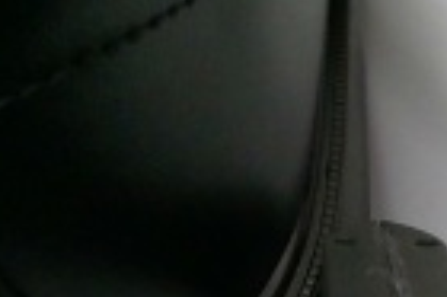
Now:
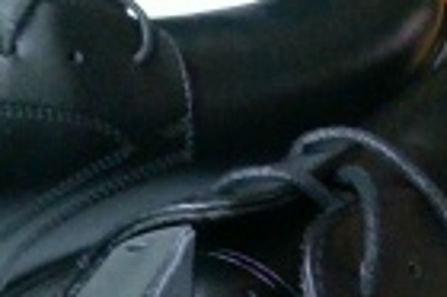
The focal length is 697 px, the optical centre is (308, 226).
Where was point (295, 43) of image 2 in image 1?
out of view
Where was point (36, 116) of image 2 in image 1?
out of view
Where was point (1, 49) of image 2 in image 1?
out of view
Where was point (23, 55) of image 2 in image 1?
out of view
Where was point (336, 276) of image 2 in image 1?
out of view
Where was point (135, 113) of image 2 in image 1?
out of view
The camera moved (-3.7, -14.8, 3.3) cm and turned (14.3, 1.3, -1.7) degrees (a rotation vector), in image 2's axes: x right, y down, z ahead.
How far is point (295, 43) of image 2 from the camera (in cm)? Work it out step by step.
Match in image 1: out of view, so can't triangulate
Depth by eye ≈ 24.3 cm
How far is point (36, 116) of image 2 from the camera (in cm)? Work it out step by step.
Match in image 1: out of view, so can't triangulate
Depth by eye ≈ 19.0 cm
